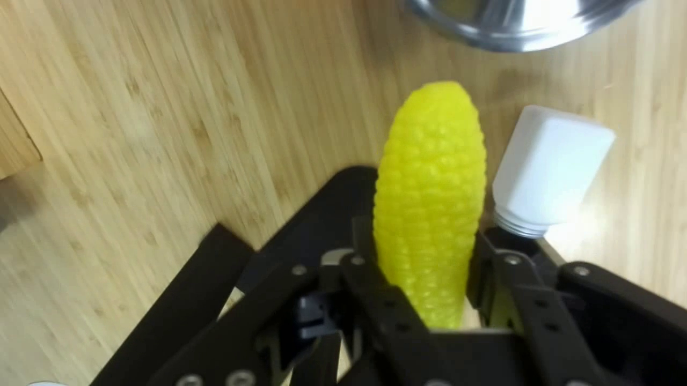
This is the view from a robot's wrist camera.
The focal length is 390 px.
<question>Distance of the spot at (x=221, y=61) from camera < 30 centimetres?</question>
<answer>Yes.</answer>
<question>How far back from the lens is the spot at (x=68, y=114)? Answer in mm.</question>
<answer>260 millimetres.</answer>
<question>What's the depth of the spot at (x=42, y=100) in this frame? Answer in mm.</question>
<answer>257 millimetres.</answer>
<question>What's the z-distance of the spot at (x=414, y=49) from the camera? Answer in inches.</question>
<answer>8.6 inches.</answer>
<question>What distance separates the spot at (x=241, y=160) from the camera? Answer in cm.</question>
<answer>26.2 centimetres.</answer>
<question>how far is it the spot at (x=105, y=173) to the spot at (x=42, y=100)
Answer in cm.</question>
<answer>5.9 centimetres.</answer>
